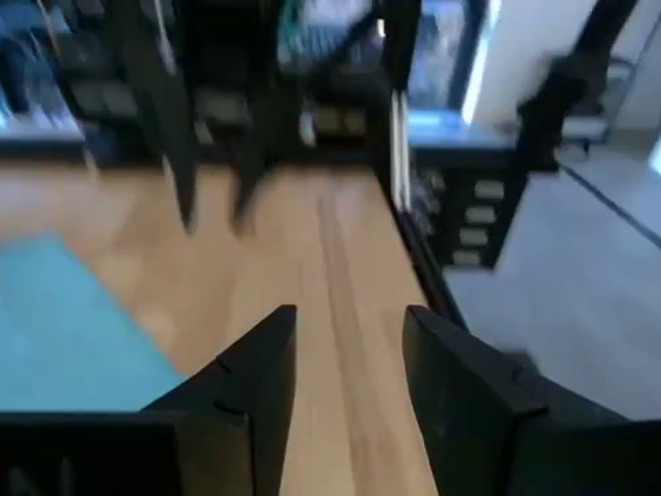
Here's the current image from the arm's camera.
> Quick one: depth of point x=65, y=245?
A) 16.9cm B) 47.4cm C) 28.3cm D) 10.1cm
B
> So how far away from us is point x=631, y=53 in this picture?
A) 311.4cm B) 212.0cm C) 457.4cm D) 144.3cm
A
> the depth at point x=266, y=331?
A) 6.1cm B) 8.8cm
B
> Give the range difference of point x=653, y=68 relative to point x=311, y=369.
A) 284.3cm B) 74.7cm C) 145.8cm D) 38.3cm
A
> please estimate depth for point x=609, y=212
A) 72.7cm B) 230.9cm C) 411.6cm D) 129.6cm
B
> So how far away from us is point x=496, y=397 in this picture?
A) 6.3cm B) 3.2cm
A
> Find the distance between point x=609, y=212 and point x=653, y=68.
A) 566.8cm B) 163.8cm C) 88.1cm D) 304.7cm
B
